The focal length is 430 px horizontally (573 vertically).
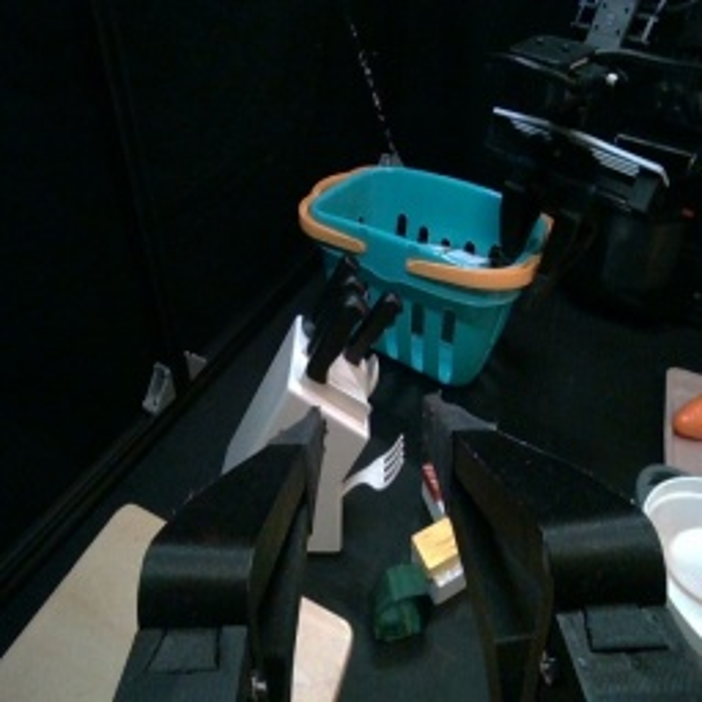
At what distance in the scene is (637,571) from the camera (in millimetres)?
71

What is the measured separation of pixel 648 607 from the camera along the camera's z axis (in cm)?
7.1

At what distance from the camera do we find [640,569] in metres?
0.071

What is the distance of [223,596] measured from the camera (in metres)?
0.069

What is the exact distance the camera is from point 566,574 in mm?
71

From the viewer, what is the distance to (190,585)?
0.226 ft

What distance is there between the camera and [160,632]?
68 mm

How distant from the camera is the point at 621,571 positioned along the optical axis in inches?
2.80

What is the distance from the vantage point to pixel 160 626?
68 millimetres
